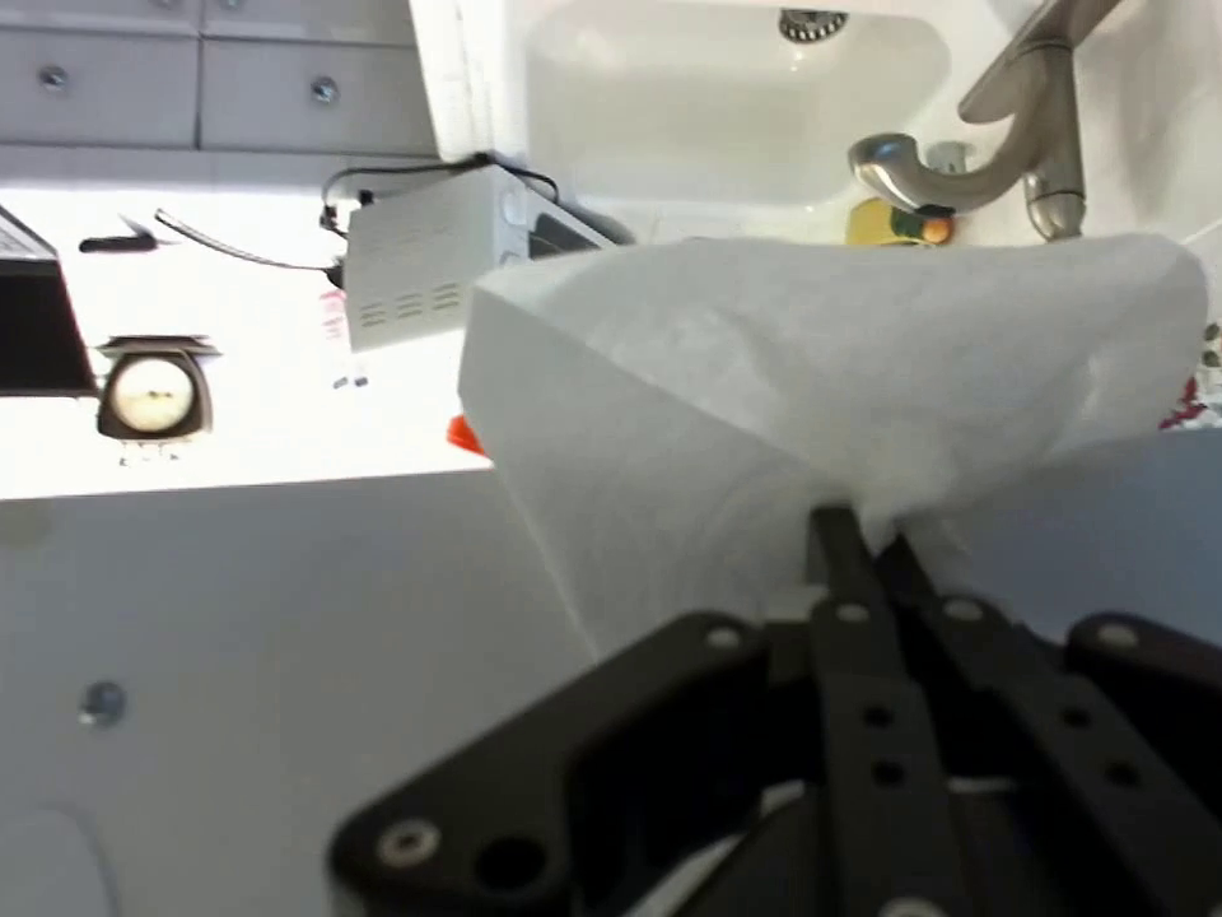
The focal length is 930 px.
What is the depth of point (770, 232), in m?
1.363
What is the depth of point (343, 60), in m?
1.242
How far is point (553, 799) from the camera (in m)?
0.091
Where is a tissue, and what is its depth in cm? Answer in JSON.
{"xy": [814, 383], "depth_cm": 16.8}
